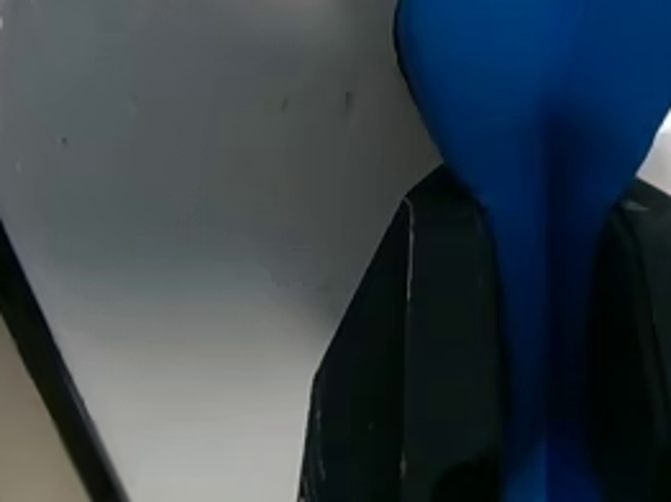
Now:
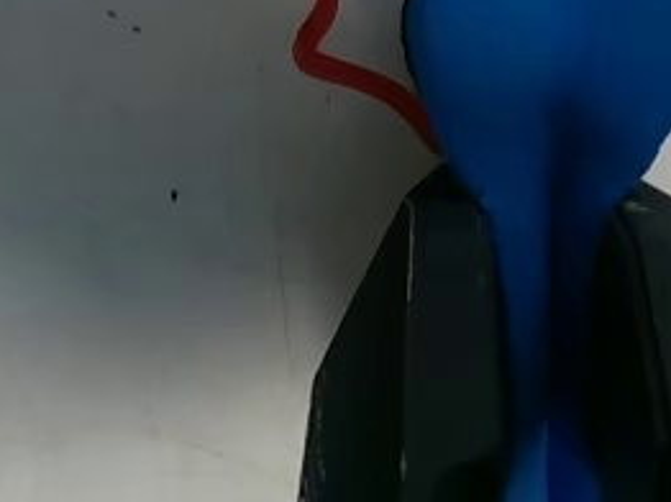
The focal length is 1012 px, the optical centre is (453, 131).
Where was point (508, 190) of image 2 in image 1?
moved
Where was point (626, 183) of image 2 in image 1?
on the gripper
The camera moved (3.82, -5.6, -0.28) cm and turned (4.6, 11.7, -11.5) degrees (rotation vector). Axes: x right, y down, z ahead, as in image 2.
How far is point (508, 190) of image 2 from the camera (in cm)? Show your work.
Same point in image 1: it moved, so can't triangulate
Depth ≈ 10.8 cm
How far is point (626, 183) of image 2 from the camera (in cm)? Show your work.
Same point in image 1: it moves with the camera, so can't triangulate
Depth ≈ 10.8 cm
